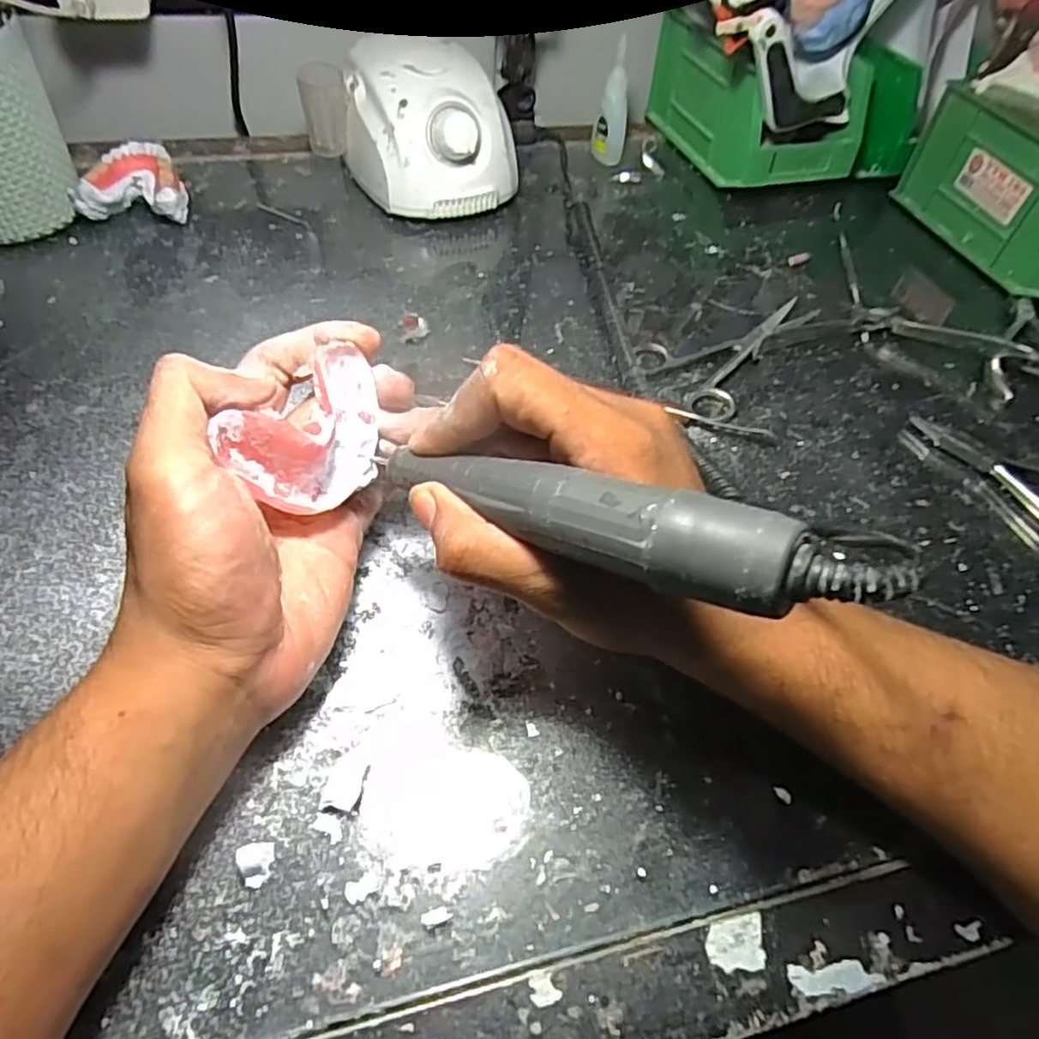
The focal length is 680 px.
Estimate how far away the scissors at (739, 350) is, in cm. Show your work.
Edges: (648, 371), (813, 318)
True size across the view ≈ 10.6 cm
Size in pixels = √((813 − 648)² + (371 − 318)²) = 173 px
Depth = focal length × true size / size in pixels = 680 × 10.6 / 173 = 41.7 cm
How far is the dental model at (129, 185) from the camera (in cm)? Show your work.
Edges: (72, 194), (188, 194)
True size across the view ≈ 7.8 cm
Size in pixels = 188 − 72 = 116 px
Depth = focal length × true size / size in pixels = 680 × 7.8 / 116 = 45.7 cm
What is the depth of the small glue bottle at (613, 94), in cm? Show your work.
Edges: (627, 35), (601, 164)
True size across the view ≈ 10.3 cm
Size in pixels = √((627 − 601)² + (164 − 35)²) = 132 px
Depth = focal length × true size / size in pixels = 680 × 10.3 / 132 = 53.1 cm
